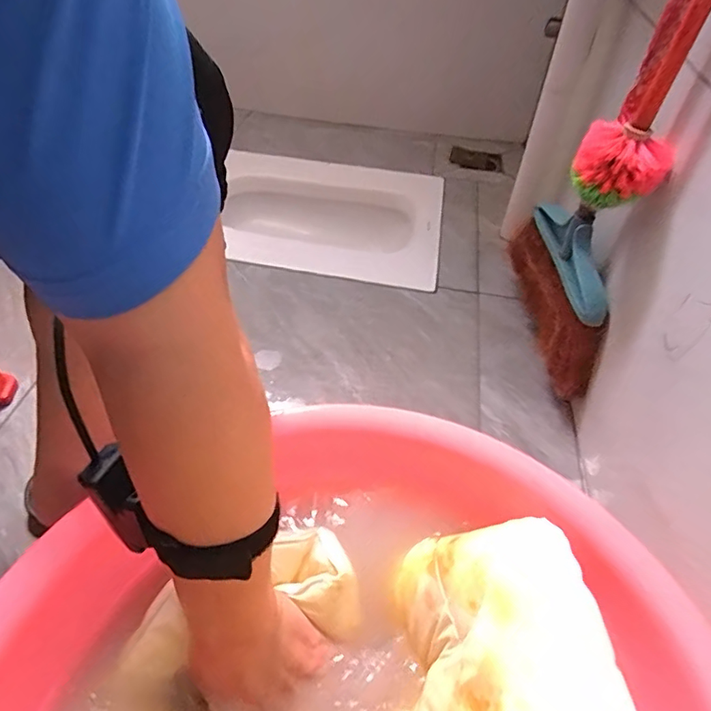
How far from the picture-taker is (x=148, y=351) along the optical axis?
20.4 cm

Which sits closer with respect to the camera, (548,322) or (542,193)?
(548,322)

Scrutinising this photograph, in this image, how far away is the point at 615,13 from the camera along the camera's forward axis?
739 millimetres

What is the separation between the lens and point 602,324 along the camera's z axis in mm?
629

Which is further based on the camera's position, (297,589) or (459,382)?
(459,382)

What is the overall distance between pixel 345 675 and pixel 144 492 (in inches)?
9.07

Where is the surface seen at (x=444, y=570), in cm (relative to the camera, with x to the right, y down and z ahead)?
(6.5, 15.8, 37.2)

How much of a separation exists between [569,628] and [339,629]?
0.587 ft

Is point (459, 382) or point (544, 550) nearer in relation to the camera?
point (544, 550)

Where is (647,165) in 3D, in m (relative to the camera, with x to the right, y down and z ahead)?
(0.290, -0.189, 0.502)

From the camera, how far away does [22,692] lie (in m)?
0.33

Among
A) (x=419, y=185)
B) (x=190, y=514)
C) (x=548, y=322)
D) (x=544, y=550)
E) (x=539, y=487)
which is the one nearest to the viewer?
(x=190, y=514)

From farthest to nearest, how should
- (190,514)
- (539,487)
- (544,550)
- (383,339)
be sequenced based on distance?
(383,339), (539,487), (544,550), (190,514)

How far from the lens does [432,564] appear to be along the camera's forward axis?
38.6cm

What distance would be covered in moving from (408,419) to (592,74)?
2.284 ft

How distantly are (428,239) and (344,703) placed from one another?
2.643ft

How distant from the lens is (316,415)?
44.7 centimetres

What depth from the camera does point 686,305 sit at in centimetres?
47.7

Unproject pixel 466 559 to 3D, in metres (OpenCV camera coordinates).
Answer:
(0.080, 0.147, 0.363)

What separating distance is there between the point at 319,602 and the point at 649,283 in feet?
1.57

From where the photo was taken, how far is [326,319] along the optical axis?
80.4 cm

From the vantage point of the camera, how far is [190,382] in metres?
0.21

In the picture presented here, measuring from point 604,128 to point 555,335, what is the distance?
0.27 meters
